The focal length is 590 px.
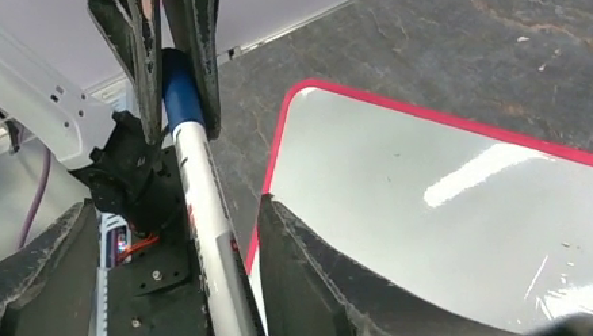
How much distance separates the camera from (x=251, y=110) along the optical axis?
72.8 cm

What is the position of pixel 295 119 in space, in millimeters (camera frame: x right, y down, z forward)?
(-2, -34, 422)

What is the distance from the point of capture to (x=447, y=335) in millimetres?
69

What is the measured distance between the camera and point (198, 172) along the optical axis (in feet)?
0.528

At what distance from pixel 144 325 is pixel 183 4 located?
463 mm

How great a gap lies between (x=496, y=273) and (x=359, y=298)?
0.854 feet

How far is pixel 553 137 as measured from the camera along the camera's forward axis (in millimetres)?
568

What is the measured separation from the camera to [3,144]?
2.927 ft

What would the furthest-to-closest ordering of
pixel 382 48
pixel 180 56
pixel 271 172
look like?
pixel 382 48, pixel 271 172, pixel 180 56

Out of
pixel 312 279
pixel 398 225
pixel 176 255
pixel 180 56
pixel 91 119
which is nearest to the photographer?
pixel 312 279

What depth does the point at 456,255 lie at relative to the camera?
0.341 meters

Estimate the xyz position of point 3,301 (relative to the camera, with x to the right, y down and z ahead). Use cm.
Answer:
(-4.0, 1.8, 7.5)

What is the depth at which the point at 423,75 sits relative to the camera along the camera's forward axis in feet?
2.185

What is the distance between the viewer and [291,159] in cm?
42.5

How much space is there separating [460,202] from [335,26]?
0.476 meters

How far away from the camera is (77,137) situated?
0.523 metres

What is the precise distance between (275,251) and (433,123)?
0.263m

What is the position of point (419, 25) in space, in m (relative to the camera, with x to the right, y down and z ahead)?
(0.139, -0.167, 0.715)

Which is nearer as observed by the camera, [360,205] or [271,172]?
[360,205]

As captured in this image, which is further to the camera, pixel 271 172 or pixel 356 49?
pixel 356 49

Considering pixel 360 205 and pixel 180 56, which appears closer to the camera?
pixel 180 56

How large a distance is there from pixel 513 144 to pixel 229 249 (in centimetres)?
23.1

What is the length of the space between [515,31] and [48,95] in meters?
0.482
